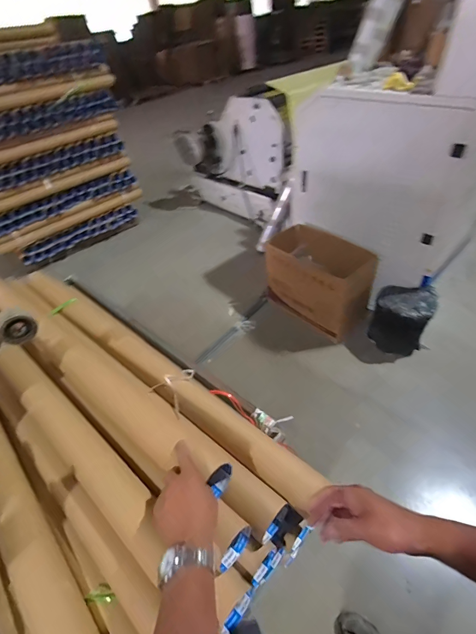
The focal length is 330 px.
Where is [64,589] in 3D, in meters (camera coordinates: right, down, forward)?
(-0.304, 0.478, 0.573)

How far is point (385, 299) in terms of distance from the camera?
1.687 metres

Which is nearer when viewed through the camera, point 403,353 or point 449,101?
point 449,101

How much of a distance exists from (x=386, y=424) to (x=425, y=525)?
4.144 ft

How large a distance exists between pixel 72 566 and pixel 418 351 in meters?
1.814

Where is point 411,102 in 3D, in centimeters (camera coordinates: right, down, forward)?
(67.4, -83.3, 127.0)

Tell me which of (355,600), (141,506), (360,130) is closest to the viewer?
(141,506)

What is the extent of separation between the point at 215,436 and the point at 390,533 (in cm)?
38.9

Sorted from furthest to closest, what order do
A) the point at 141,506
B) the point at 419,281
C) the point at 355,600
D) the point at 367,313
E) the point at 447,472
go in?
1. the point at 367,313
2. the point at 419,281
3. the point at 447,472
4. the point at 355,600
5. the point at 141,506

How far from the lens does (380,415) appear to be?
1.569 metres

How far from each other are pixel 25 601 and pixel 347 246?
1.838 metres

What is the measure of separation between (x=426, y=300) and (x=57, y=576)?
1751 mm

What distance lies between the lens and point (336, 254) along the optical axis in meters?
1.903

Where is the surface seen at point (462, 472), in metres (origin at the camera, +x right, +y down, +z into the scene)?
(0.904, 0.625, 1.314)

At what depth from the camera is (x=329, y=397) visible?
1.578 meters

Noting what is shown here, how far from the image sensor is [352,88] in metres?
1.362

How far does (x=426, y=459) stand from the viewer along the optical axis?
138.0 cm

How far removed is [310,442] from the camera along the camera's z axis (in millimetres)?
1547

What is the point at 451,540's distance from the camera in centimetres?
37.6

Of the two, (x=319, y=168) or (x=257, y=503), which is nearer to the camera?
(x=257, y=503)

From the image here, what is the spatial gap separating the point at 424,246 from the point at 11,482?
1.819 meters

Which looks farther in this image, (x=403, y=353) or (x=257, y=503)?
(x=403, y=353)

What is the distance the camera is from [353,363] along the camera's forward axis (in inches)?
67.10
